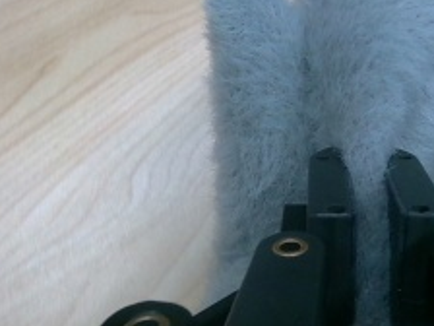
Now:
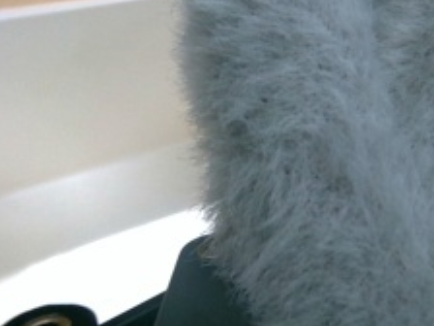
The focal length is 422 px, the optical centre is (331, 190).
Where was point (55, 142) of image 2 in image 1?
out of view
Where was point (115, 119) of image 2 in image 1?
out of view
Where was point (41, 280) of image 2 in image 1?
out of view
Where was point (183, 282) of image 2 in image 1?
on the gripper
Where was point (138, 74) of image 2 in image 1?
out of view
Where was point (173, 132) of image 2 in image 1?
out of view
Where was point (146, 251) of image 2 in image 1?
out of view
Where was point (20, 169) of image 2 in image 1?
out of view
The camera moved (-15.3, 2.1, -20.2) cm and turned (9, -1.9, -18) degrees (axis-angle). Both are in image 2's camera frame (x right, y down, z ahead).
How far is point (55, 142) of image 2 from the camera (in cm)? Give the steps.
Same point in image 1: out of view, so can't triangulate
Depth ≈ 26.8 cm
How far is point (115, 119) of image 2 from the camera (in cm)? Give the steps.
Same point in image 1: out of view, so can't triangulate
Depth ≈ 27.5 cm
